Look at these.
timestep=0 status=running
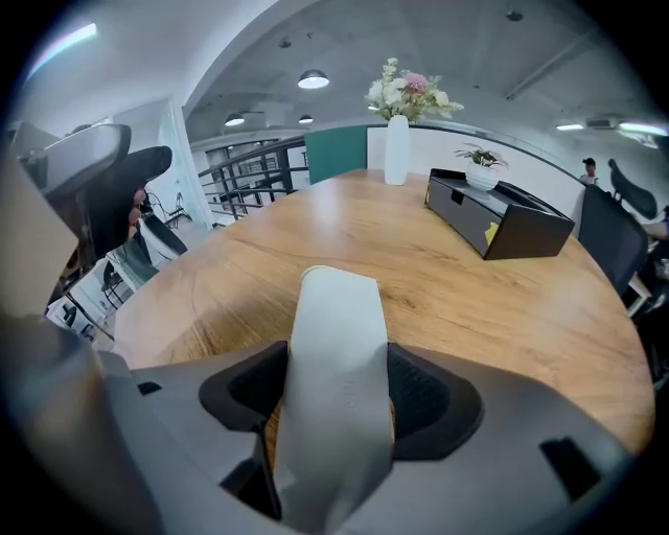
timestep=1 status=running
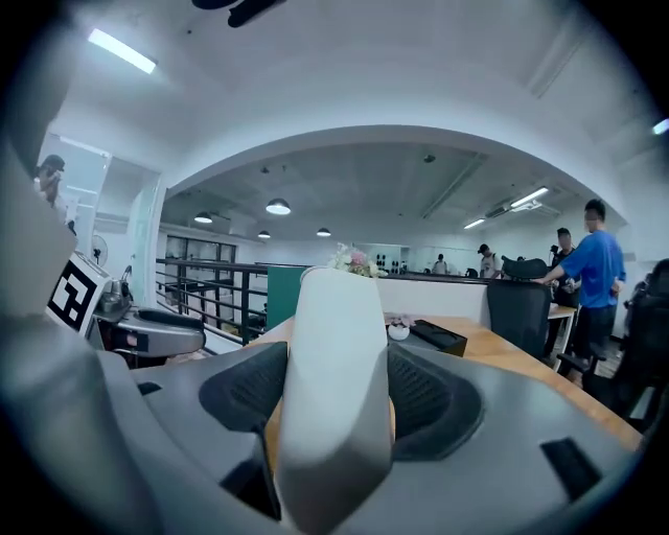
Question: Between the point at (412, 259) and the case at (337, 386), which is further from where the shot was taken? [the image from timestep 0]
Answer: The point at (412, 259) is further.

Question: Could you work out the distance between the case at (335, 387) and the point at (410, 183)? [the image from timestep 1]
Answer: About 4.593 meters apart.

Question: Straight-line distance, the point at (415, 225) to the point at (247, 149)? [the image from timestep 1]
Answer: That's roughly 5.337 meters.

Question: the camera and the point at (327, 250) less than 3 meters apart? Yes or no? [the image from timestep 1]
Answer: no

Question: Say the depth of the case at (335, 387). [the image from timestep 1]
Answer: I'd say 0.075 meters.

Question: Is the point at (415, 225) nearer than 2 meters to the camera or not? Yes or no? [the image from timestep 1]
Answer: no

